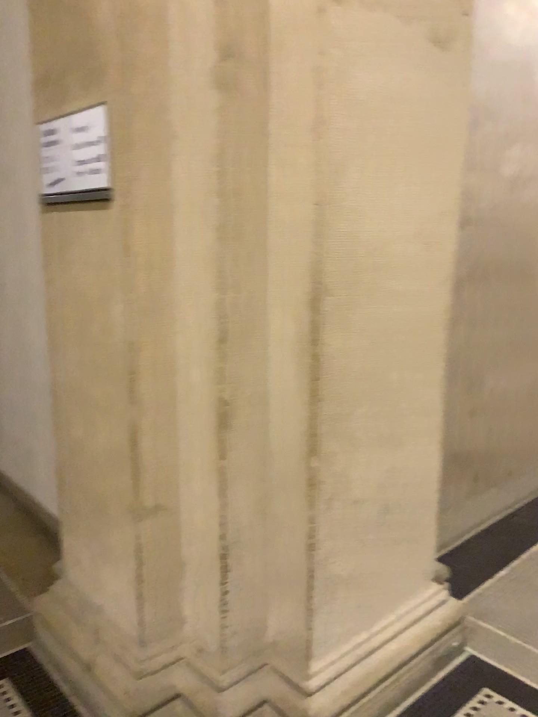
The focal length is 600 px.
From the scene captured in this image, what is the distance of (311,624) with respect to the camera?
1735mm

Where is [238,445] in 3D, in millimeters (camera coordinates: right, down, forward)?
(-90, 252, 1689)

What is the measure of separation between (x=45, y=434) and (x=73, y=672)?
1.20 metres

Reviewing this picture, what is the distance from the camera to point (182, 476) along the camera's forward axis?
177cm

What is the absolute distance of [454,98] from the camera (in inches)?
71.5

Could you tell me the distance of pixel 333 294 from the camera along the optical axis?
1578 millimetres

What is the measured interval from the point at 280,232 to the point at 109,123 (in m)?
0.51

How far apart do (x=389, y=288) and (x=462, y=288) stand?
1.14 meters

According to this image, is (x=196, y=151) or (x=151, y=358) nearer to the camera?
(x=196, y=151)

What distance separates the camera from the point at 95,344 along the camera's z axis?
173 cm

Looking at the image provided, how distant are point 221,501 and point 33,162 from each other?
6.23ft

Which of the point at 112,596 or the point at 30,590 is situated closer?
the point at 112,596

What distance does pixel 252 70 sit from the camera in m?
1.51

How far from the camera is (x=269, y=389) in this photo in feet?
5.52

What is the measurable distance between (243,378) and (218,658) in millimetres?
842

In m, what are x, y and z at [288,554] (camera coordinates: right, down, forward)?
(0.05, 0.57, 1.73)

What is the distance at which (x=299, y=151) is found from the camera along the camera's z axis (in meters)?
1.50

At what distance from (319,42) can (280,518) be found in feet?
4.14

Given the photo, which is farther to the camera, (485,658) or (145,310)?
(485,658)

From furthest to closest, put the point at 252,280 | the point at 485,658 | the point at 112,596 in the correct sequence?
the point at 485,658 > the point at 112,596 > the point at 252,280

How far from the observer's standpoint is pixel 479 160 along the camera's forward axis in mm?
2611

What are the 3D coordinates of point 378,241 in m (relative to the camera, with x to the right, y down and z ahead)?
(0.30, -0.33, 1.68)

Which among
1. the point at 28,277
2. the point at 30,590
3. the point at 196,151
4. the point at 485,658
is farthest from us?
the point at 28,277
